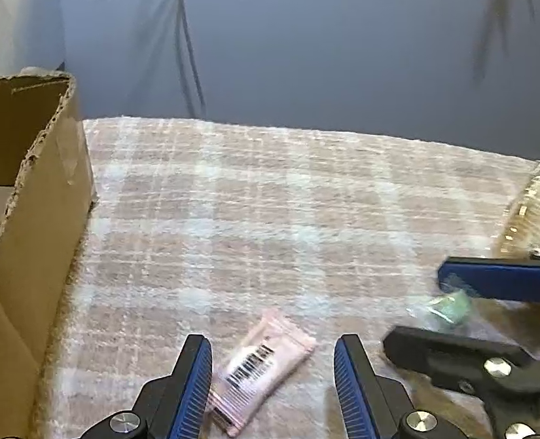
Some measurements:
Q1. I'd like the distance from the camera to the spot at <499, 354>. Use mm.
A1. 104 mm.

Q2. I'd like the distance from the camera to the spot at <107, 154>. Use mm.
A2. 208 mm.

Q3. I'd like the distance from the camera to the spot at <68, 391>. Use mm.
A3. 119 mm.

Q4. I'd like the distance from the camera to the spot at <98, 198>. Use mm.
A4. 186 mm.

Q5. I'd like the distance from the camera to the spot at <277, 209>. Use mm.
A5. 194 mm.

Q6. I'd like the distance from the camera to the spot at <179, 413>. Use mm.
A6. 83 mm.

